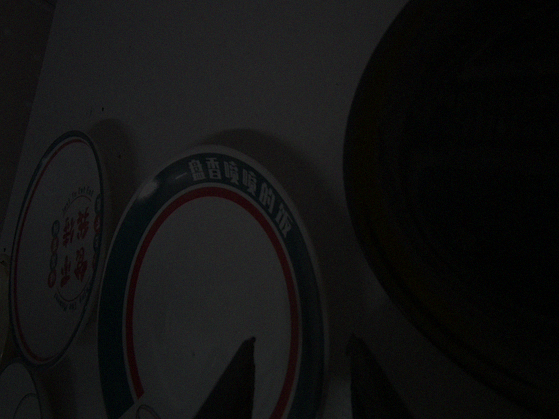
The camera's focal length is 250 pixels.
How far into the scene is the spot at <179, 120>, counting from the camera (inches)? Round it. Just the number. 8
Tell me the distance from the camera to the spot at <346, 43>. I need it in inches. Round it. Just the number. 5
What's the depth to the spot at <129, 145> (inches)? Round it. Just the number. 10
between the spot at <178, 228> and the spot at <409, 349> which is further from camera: spot at <178, 228>
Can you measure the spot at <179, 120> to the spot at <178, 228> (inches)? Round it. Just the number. 3
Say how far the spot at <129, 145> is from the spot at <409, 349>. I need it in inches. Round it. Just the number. 10
